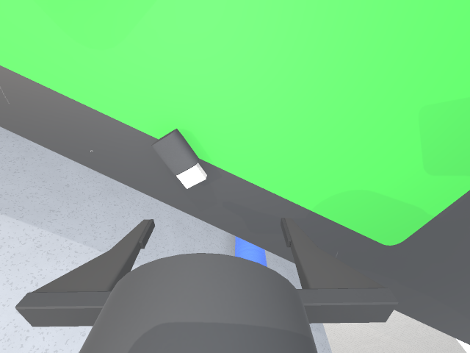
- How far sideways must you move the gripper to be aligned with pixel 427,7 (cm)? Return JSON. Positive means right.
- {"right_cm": 11}
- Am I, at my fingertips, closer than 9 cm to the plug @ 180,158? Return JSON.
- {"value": true}
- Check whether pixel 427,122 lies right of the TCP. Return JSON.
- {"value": true}
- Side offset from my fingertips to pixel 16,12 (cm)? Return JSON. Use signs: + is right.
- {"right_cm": -10}
